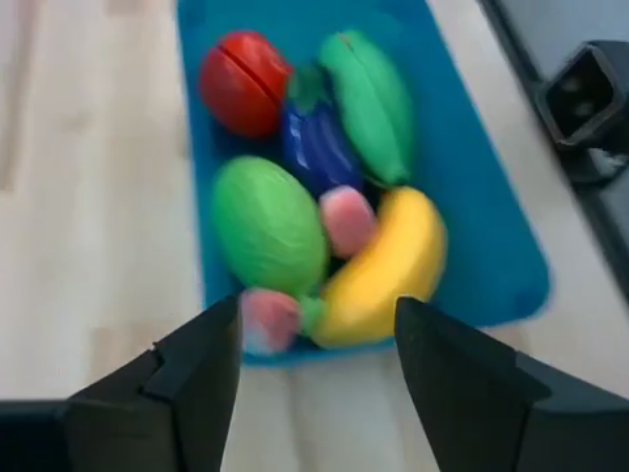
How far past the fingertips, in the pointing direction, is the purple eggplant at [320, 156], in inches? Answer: 4.5 inches along the approach axis.
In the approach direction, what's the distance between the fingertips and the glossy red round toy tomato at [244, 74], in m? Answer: Roughly 0.129 metres.
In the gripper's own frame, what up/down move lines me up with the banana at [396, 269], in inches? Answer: The gripper should go 0.8 inches down.
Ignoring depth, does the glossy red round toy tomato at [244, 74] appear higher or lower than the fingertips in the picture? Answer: In the picture, the glossy red round toy tomato at [244, 74] appears higher than the fingertips.
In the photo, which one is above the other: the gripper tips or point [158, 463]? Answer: The gripper tips appear above point [158, 463] in the photo.
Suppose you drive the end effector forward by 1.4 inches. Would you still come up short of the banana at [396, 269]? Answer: Yes
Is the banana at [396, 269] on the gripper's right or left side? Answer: From what I can see, right.
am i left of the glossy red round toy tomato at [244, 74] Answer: No
